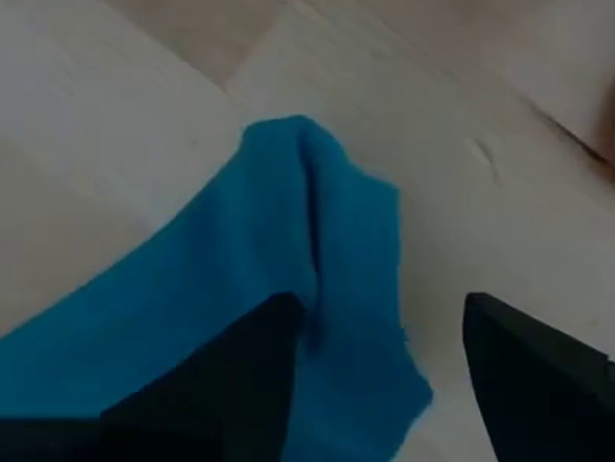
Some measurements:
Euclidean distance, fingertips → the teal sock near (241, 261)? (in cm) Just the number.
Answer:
3.5
